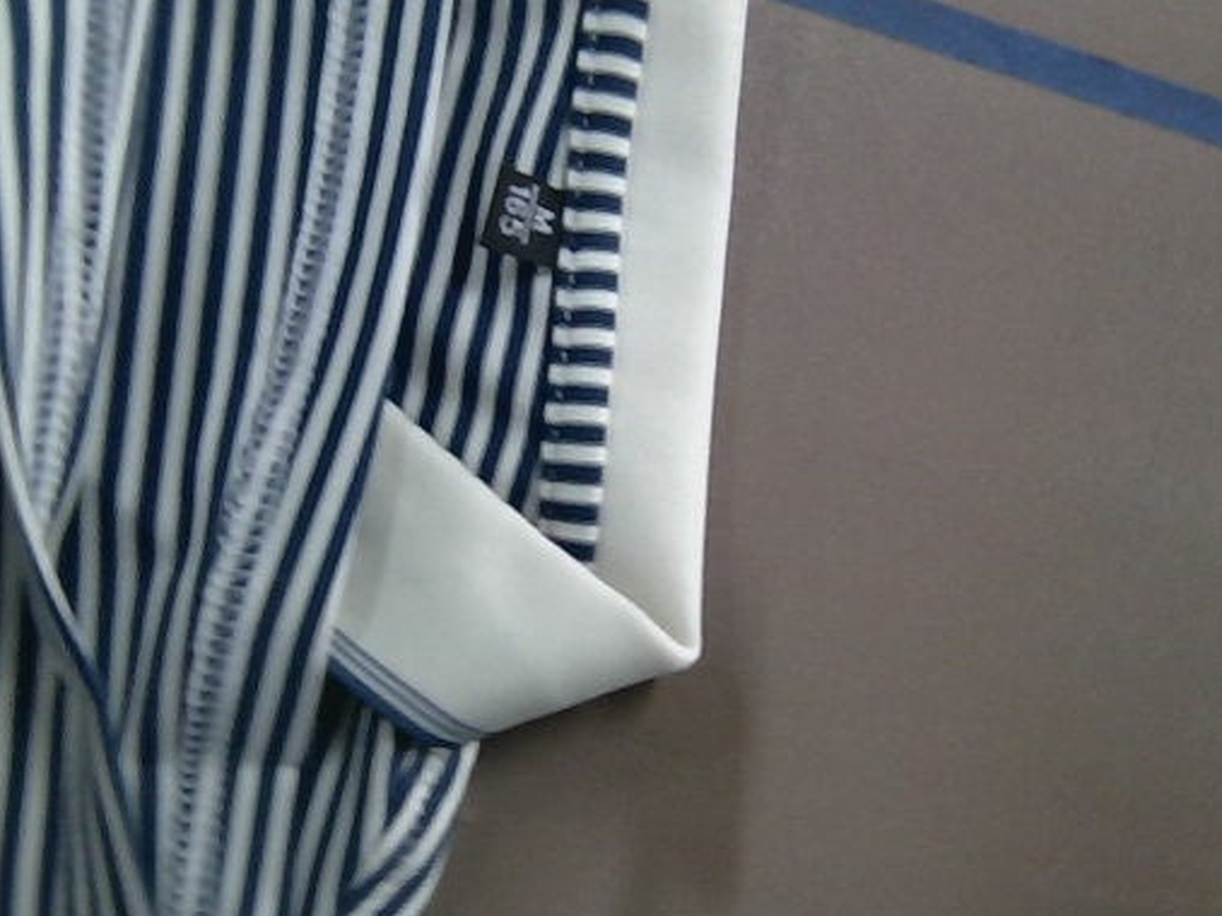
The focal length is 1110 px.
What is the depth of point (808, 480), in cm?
21.1
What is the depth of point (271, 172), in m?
0.186
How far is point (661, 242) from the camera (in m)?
0.203
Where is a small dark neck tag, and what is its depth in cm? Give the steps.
Pixel: (521, 227)
Endpoints: (516, 255), (538, 181)
Size in the image = √((538 − 516)² + (255 − 181)²) = 77 px
Real size ≈ 1.4 cm
Distance from the camera = focal length × real size ÷ size in the image = 1110 × 1.4 ÷ 77 = 20.2 cm
